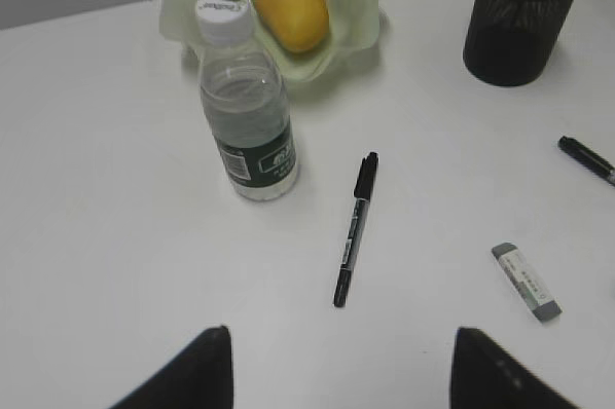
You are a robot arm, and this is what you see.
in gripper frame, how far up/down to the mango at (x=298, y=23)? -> up 83 mm
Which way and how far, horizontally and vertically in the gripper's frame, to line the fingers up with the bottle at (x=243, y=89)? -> left 59 mm, up 40 mm
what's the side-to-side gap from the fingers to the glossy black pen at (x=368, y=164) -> right 29 mm
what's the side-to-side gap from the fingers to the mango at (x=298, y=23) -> left 34 mm
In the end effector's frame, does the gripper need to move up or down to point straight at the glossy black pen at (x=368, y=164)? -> down
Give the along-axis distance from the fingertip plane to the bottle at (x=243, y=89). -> 231 mm
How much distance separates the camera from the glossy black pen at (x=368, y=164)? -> 425 mm
